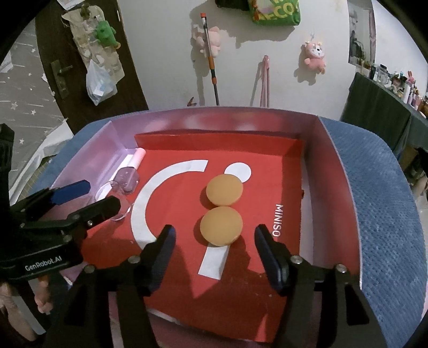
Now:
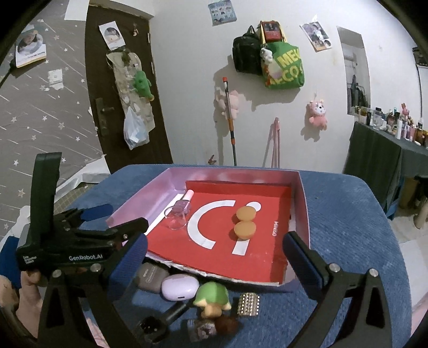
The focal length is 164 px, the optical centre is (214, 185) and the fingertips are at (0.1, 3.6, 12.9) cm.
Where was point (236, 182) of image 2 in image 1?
[211, 129]
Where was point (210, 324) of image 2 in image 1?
out of view
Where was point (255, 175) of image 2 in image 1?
[241, 118]
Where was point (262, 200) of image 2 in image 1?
[253, 161]
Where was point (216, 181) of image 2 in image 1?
[180, 130]
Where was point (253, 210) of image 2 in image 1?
[237, 181]
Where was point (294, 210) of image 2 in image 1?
[308, 180]
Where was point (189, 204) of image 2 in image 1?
[135, 174]
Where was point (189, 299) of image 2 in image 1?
out of view
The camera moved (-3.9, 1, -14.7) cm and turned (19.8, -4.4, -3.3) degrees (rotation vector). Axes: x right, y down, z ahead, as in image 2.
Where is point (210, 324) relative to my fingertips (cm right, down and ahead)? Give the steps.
In image 1: out of view, so can't triangulate
Depth by eye: about 13.4 cm
Right of the camera: about -0.4 cm
Down from the camera: about 15.4 cm
From the fingertips = (right, down, depth) - fingertips = (-0.4, 15.4, 13.4) - (0.1, 3.6, 12.9) = (-0.5, 11.8, 0.5) cm
If I closed now, would that point be between the fingertips? no
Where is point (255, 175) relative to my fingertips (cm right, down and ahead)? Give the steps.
In image 1: (241, 118)
Lens distortion: small
Without the rotation = (241, 118) rotated by (-19.8, 4.4, 3.3) degrees = (254, 179)
Shift in y = 179 - 175 = 4 px, too small to triangulate
Depth by eye: about 34.4 cm
Right of the camera = (x - centre x) * depth / focal length = (255 - 214) * 34.4 / 164 = 8.6 cm
Down from the camera = (y - centre y) * depth / focal length = (175 - 185) * 34.4 / 164 = -2.1 cm
From the fingertips = (right, down, depth) - fingertips = (8.6, -2.1, 34.4) - (0.1, 3.6, 12.9) = (8.5, -5.7, 21.5) cm
If I closed now, would that point be between the fingertips? no
